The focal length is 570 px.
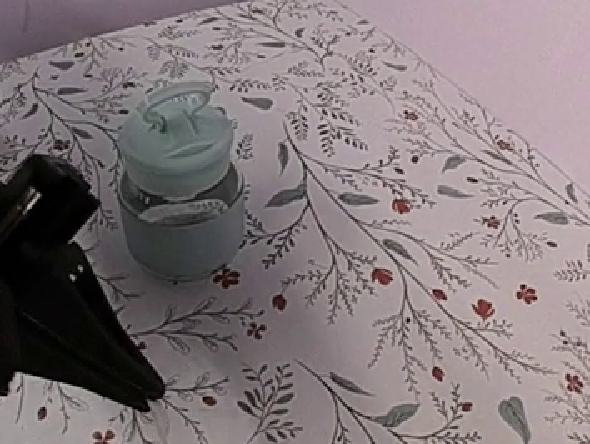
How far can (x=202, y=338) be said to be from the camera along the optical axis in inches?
13.34

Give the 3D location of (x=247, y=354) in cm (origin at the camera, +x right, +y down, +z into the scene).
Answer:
(-2.8, 7.9, 33.4)

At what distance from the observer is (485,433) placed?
0.308m

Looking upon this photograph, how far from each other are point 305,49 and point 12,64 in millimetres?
327

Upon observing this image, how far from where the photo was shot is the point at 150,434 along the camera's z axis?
0.291 meters

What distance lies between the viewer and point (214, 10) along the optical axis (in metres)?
0.664

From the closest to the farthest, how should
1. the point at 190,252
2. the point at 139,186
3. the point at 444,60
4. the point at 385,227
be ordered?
the point at 139,186
the point at 190,252
the point at 385,227
the point at 444,60

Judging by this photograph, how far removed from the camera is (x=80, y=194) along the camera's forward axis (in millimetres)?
215

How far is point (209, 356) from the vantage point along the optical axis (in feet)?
1.086

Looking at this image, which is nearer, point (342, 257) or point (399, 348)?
point (399, 348)

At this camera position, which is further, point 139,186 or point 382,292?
point 382,292

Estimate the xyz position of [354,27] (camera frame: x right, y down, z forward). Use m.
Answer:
(0.075, -0.231, 0.653)

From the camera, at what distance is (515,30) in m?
0.483

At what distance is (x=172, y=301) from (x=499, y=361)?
21.5 cm

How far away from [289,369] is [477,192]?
22.9cm

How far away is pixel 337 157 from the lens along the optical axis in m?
0.472

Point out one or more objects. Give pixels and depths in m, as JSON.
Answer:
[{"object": "pale green jar", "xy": [179, 194], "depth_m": 0.316}]

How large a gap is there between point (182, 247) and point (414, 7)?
0.410 metres
